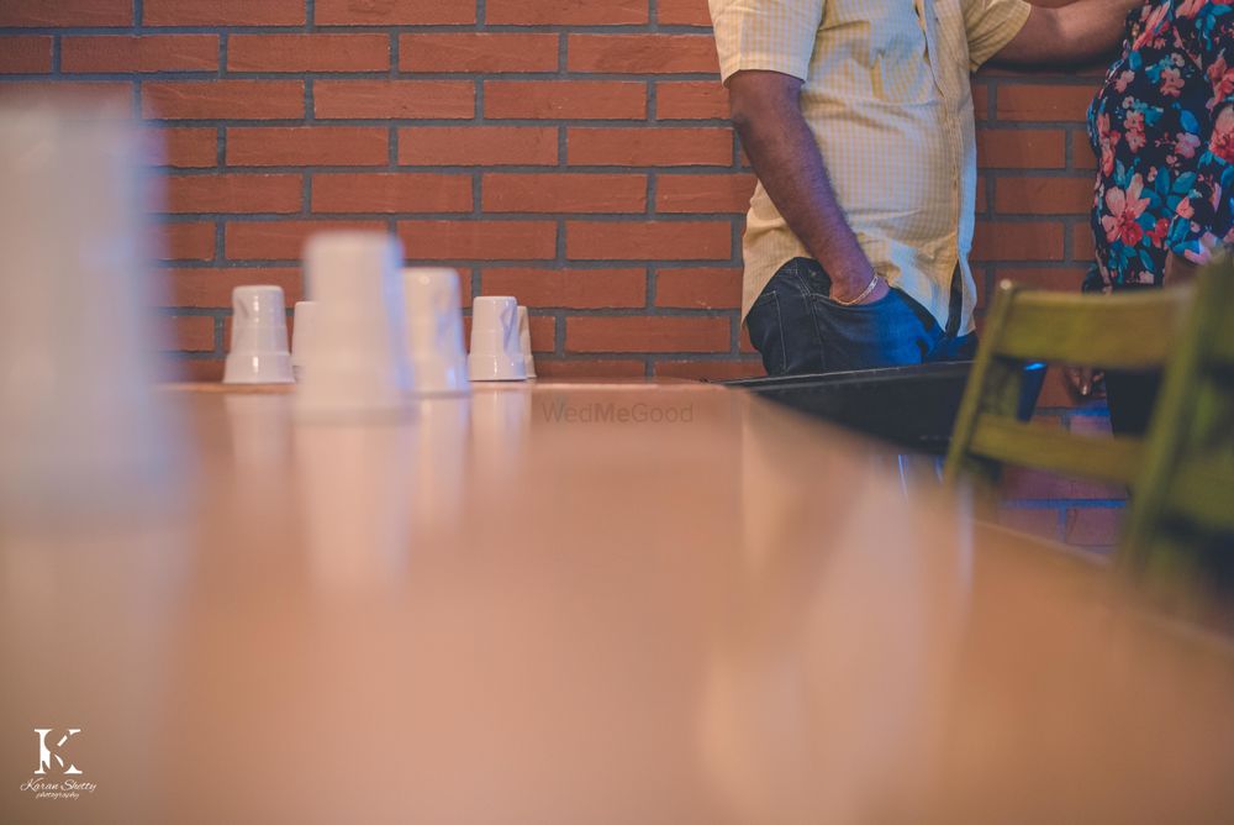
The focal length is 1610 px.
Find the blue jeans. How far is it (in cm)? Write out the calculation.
Pixel: (844, 330)
Edges: (748, 315), (975, 342)
Size in pixels = √((975 − 748)² + (342 − 315)²) = 229 px
Actual size ≈ 29.7 cm
Depth = focal length × actual size ÷ size in pixels = 1610 × 29.7 ÷ 229 = 208.8 cm
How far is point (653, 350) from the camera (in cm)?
231.0
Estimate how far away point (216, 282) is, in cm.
230.3
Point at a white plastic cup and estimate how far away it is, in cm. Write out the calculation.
Pixel: (356, 327)
Edges: (353, 231), (356, 416)
Size in pixels = √((356 − 353)² + (416 − 231)²) = 185 px
Actual size ≈ 14.4 cm
Depth = focal length × actual size ÷ size in pixels = 1610 × 14.4 ÷ 185 = 125.3 cm
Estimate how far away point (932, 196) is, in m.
2.140
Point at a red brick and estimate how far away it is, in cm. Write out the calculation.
Pixel: (564, 193)
Edges: (484, 193), (645, 193)
Size in pixels = 645 − 484 = 161 px
Actual size ≈ 22.9 cm
Depth = focal length × actual size ÷ size in pixels = 1610 × 22.9 ÷ 161 = 229.0 cm
